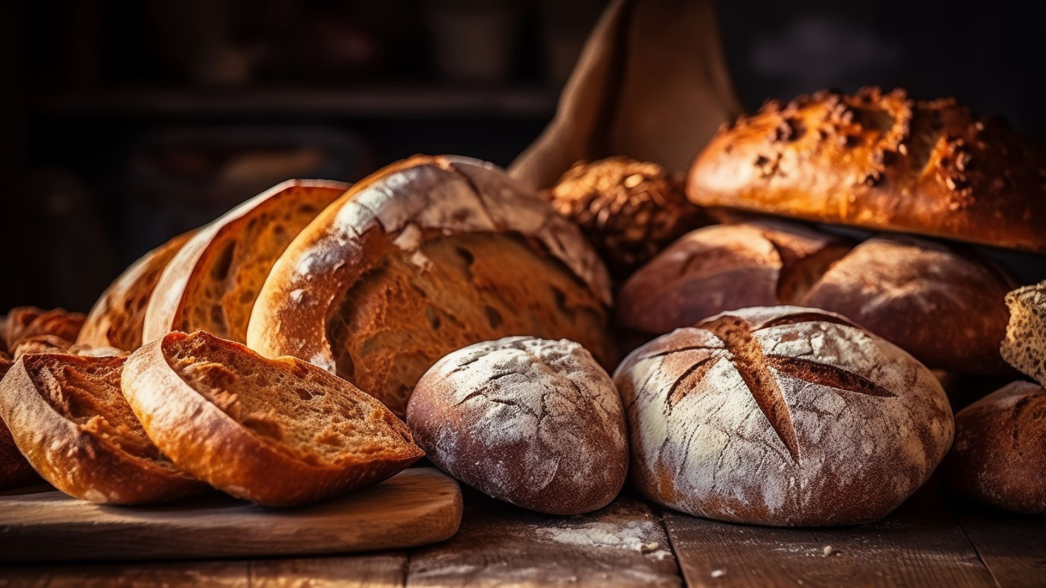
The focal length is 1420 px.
Judging from the image, how far is the cut bread slice with crumb seen at (261, 421) from the loaf of bread seen at (834, 281)? (Unit: inches) Digits only.
Answer:
15.4
Distance of the round sourdough loaf seen at (429, 275) relative to the spot at (955, 358)? (Unit: inches) Digits only.
Answer:
13.1
Is the gap between the camera and the loaf of bread seen at (834, 281) smaller than 80 inches? Reply YES or NO.
Answer:
YES.
How far into the scene is the cut bread slice with crumb seen at (261, 421), counting from the camera? (Unit: inches) Digits only.
Answer:
28.2
Compute the depth of the round sourdough loaf seen at (429, 275) in camera coordinates. (Unit: inches) Digits only.
Answer:
35.4
What depth would a depth sensor at the camera report for the spot at (792, 161)? (Unit: inches) Digits only.
Answer:
37.0
